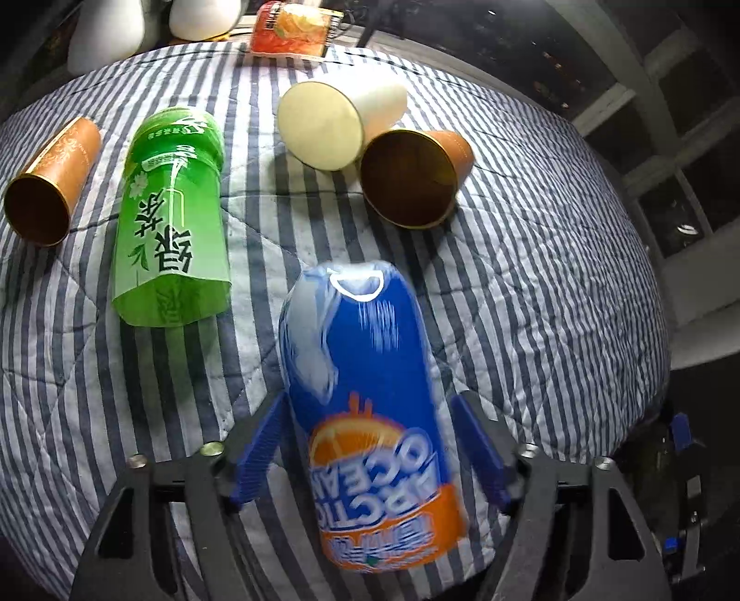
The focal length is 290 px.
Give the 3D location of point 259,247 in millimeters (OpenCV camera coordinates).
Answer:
(-67, -40, 158)

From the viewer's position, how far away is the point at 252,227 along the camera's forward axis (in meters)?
0.160

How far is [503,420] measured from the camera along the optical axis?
0.183m

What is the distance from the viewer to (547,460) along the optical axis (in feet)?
0.212

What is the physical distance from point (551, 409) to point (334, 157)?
0.271m

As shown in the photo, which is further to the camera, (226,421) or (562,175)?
(562,175)

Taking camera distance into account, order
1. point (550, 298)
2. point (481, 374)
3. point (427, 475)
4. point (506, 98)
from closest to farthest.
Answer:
point (427, 475), point (481, 374), point (550, 298), point (506, 98)

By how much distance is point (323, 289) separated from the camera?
104 millimetres

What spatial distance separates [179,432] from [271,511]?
2.46 inches

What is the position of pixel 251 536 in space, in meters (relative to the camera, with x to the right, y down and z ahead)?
(-0.064, 0.118, 0.107)

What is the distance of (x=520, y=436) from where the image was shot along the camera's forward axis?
186 millimetres

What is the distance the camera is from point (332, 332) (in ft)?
0.325

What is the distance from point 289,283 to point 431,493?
12.9 centimetres

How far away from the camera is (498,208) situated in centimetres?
25.6

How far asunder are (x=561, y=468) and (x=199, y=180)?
18.3 centimetres

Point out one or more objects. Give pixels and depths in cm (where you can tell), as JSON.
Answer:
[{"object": "cream cup", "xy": [323, 124], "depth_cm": 15.5}, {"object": "green tea cup", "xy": [170, 217], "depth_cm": 8.9}, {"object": "red printed cup", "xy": [291, 27]}]

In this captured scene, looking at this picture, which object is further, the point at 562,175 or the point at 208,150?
the point at 562,175

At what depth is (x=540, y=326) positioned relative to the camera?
22.8 cm
